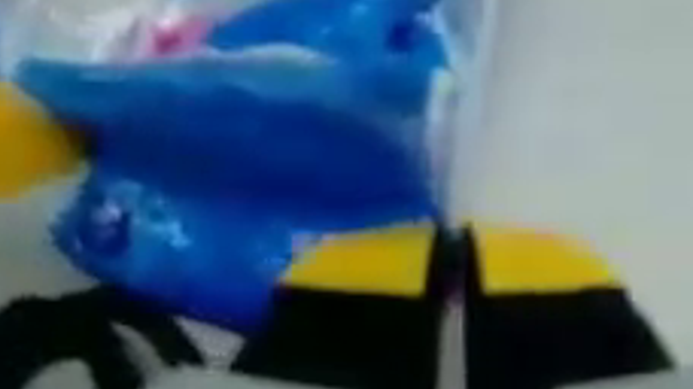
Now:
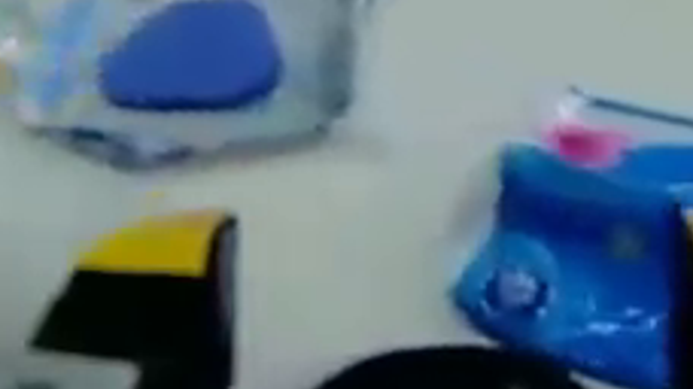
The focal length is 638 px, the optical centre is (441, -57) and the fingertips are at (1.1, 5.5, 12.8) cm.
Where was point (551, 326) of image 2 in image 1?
[138, 258]
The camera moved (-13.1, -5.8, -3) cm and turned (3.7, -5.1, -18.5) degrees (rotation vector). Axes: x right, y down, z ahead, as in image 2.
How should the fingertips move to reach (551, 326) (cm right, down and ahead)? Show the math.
Match in image 1: (138, 258)
Lens distortion: too large to triangulate
Depth ≈ 17.7 cm
Right of the camera ≈ 3.6 cm
Down from the camera ≈ 12.4 cm
Offset = (right, down, depth) - fingertips = (3.6, 12.4, 17.7) - (1.1, 5.5, 12.8) = (2.5, 6.9, 4.9) cm
Between the fingers? no
